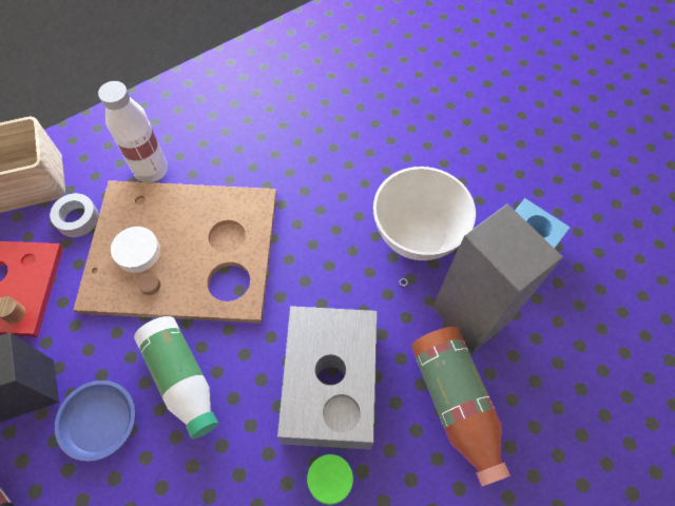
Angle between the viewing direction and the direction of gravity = 26°
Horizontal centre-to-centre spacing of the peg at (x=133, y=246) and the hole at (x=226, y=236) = 10.8 cm
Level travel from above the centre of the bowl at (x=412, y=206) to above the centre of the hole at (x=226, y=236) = 23.7 cm
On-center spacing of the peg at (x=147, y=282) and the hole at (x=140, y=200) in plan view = 12.1 cm
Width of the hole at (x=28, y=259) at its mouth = 1.7 cm
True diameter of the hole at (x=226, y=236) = 4.6 cm
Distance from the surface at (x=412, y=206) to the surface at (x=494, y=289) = 22.9 cm
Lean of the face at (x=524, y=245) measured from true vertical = 90°
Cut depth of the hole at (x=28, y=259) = 0.4 cm
